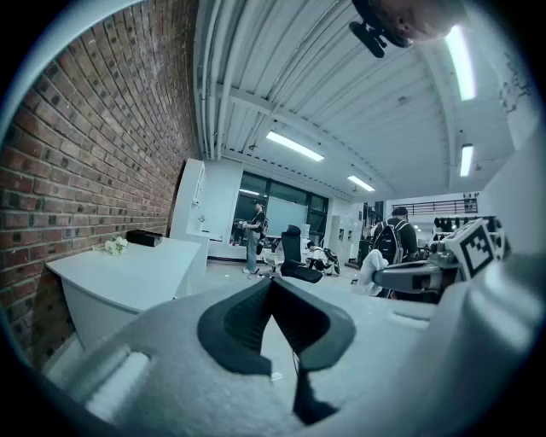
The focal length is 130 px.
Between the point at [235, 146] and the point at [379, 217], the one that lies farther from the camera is the point at [379, 217].
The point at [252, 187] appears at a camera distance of 12.5 ft.
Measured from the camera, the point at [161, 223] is 4.6 ft away.
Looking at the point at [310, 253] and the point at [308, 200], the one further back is the point at [308, 200].
